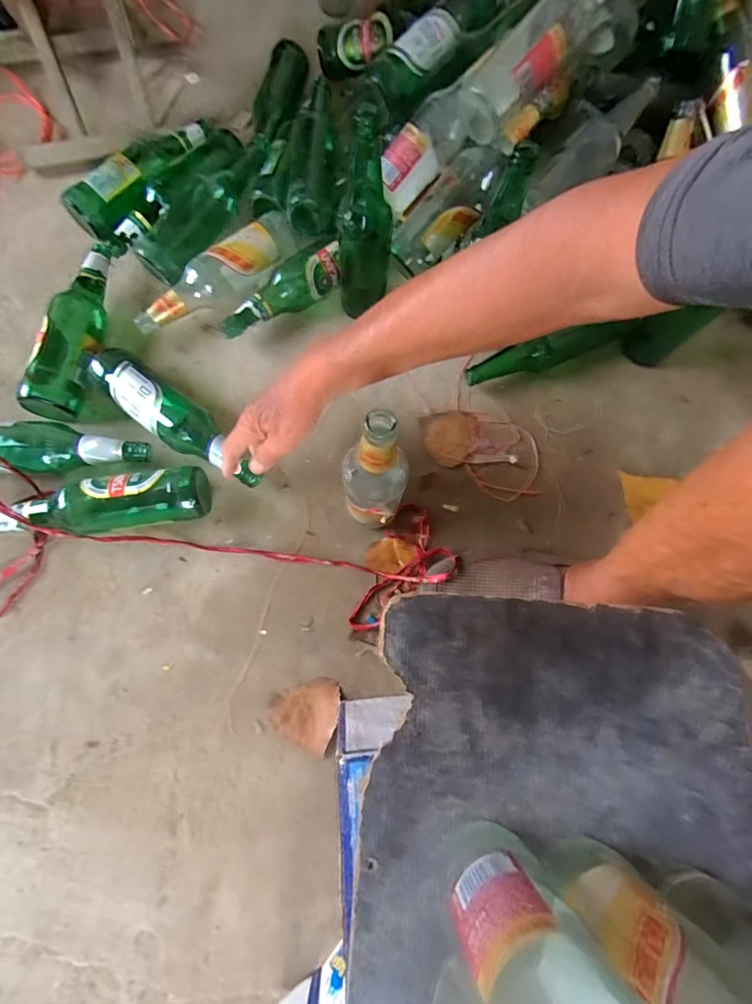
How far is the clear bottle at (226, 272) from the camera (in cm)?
62.0
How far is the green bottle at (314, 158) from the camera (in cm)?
62.3
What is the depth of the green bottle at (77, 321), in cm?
59.3
